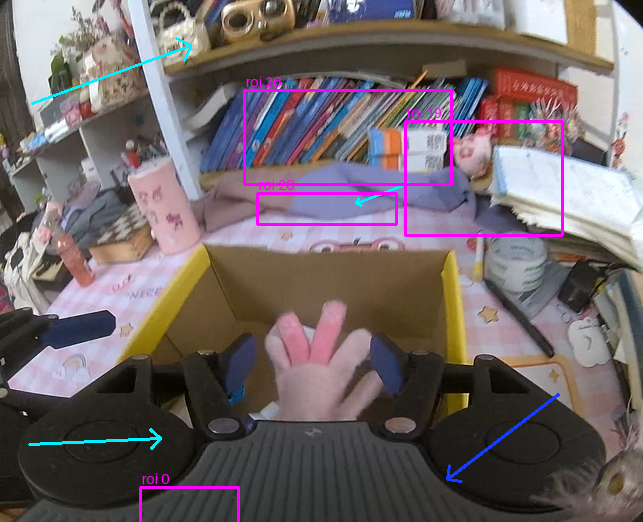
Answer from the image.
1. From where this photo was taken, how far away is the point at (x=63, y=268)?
54.8 cm or so.
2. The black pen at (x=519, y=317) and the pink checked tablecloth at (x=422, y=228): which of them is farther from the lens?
My answer is the pink checked tablecloth.
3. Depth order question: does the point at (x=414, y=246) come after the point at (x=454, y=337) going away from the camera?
Yes
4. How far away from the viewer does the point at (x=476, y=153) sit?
The camera is 45.0 cm from the point at (x=476, y=153).
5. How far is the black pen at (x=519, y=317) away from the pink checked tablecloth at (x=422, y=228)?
Straight line: 22.3 cm.
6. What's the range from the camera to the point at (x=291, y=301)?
That's 31.4 cm.
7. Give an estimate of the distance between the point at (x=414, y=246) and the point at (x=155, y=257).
It comes to 46.4 cm.
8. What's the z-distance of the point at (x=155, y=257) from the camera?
About 52.5 cm from the camera.
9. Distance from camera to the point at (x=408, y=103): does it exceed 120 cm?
No
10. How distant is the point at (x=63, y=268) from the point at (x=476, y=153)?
That's roughly 92.4 cm.
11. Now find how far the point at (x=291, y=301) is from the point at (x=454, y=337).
Somewhere around 17.7 cm.
